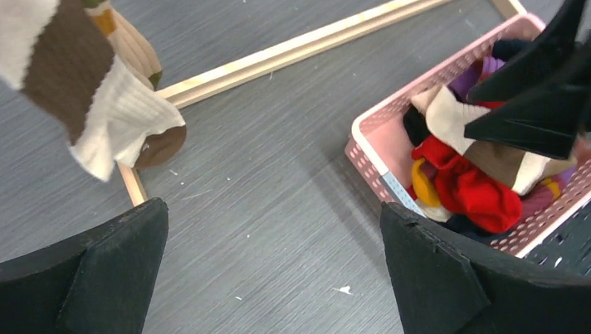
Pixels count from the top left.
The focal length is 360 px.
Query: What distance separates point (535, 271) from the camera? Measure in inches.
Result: Its depth is about 3.1 in.
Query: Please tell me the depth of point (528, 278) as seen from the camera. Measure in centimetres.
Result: It's 6.9 cm away.
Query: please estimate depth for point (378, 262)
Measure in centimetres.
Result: 42.8 cm, roughly.
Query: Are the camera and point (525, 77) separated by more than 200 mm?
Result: yes
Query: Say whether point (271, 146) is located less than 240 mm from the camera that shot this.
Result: no
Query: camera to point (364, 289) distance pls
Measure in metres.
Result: The camera is 0.417 m from point (364, 289).
